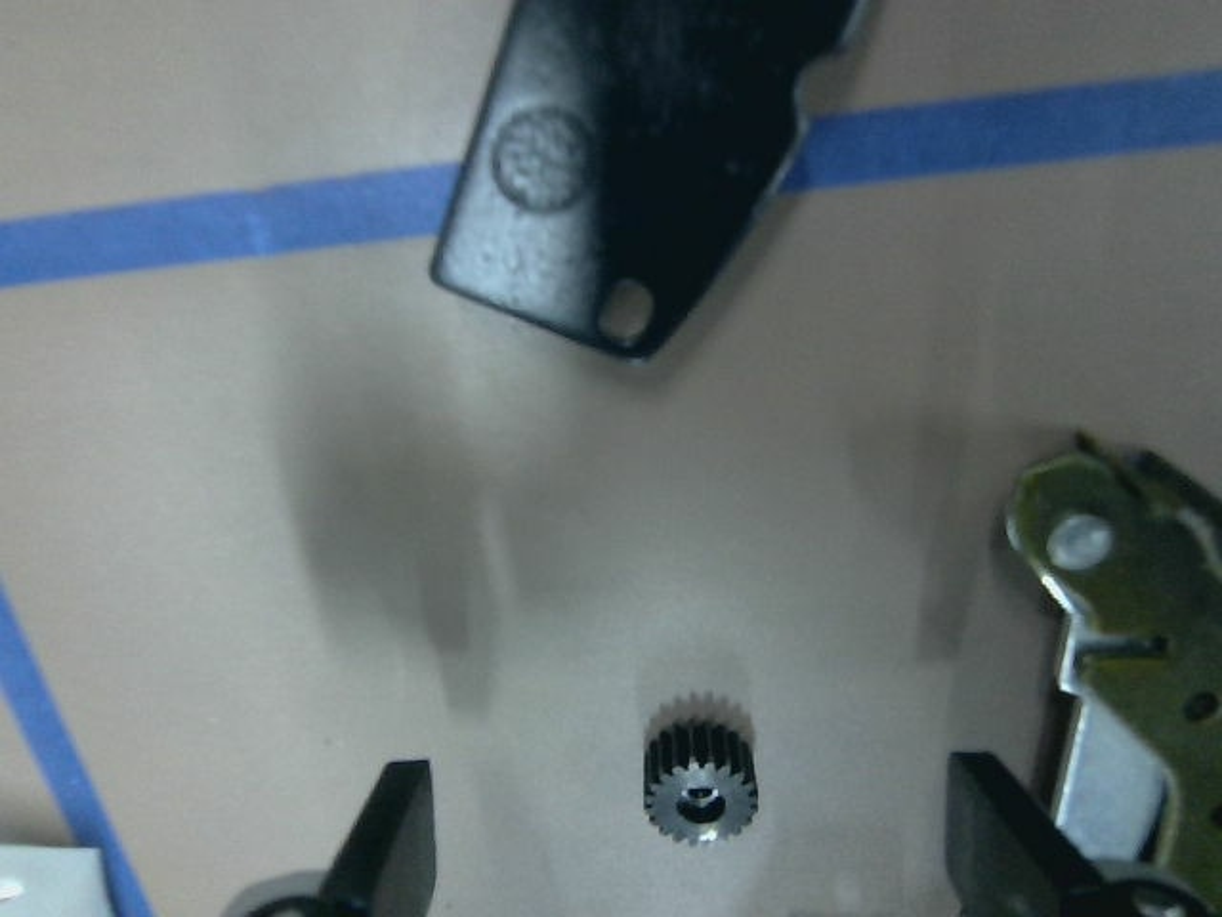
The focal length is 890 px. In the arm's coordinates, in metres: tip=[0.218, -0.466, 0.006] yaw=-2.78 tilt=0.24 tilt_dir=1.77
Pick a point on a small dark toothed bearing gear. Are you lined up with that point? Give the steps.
Small dark toothed bearing gear: pixel (701, 797)
Spot straight below the gripper: (684, 764)
Offset right in the picture ≈ 0.003 m
Offset up in the picture ≈ -0.009 m
Picture right, in the arm's axes = (cos(yaw), sin(yaw)) = (cos(-2.78), sin(-2.78)) = (-0.935, -0.354)
Picture up, in the arm's axes = (-sin(yaw), cos(yaw)) = (0.354, -0.935)
Move = offset right × picture right + offset up × picture up = 0.003 × (-0.935, -0.354) + (-0.009) × (0.354, -0.935) = (-0.006, 0.007) m
Target = tip + move = (0.218, -0.466) + (-0.006, 0.007) = (0.212, -0.459) m
Distance to move = √((-0.006)² + 0.007²) = 0.009 m
Lined up (within 0.02 m)? 0.009 < 0.02, so yes
